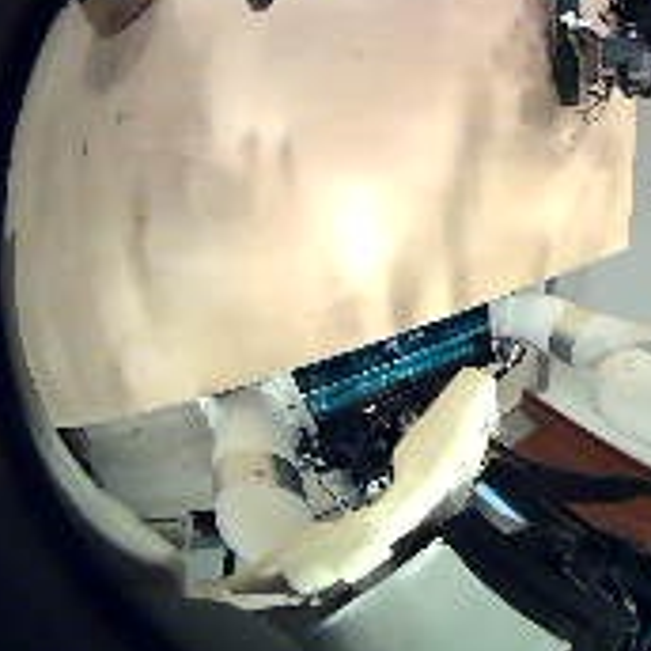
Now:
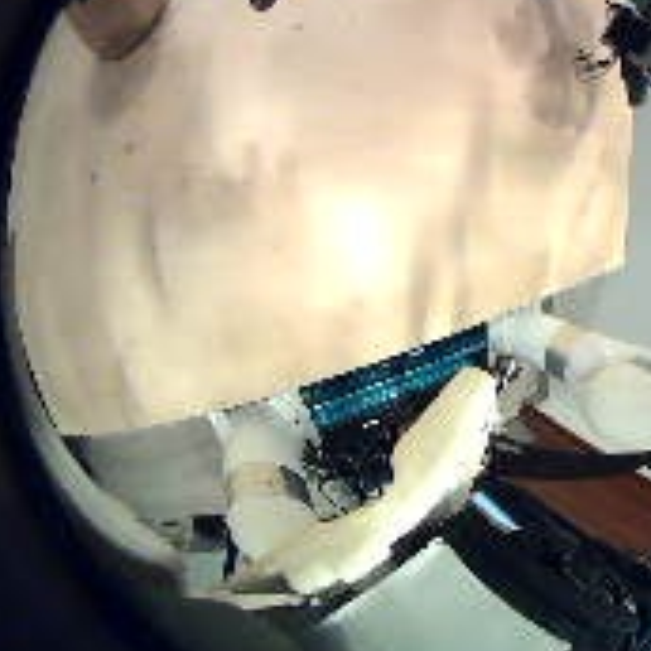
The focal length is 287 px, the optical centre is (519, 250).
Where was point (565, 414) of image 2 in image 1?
[569, 402]
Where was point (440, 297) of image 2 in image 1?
[438, 284]
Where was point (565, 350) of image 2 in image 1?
[570, 332]
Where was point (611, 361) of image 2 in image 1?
[618, 346]
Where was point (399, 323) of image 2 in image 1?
[397, 308]
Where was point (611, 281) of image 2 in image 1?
[615, 263]
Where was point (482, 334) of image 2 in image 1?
[483, 317]
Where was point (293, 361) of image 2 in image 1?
[287, 346]
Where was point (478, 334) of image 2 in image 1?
[479, 317]
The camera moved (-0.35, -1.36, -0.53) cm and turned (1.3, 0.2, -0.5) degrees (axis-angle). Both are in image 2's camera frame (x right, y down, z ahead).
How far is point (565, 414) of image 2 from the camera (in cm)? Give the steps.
In image 1: (569, 402)
Lens distortion: too large to triangulate
Depth by eye ~ 165.1 cm
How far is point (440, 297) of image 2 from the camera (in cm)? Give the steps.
In image 1: (438, 284)
Lens distortion: small
Corrected for the turn = (438, 284) rotated by (-1.3, -0.2, 0.5) degrees = (436, 290)
Parallax in y = 290 - 297 = -7 px, too small to triangulate
Depth by eye ~ 38.4 cm
